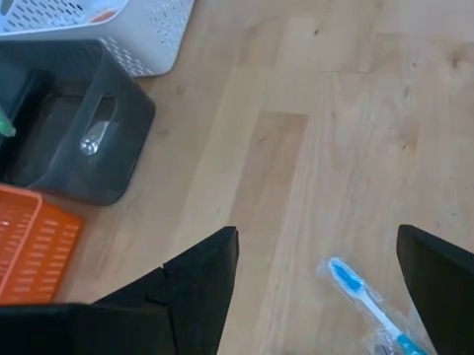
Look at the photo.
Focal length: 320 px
Which way should the camera turn, left or right, for the grey bin seen at (73, 159) to leave the frame before whatever is at the centre of the current view does?
Options: right | left
Answer: right
Swinging the camera right or left: which one points it more away from the grey bin seen at (73, 159)?
Options: left | right
Answer: right
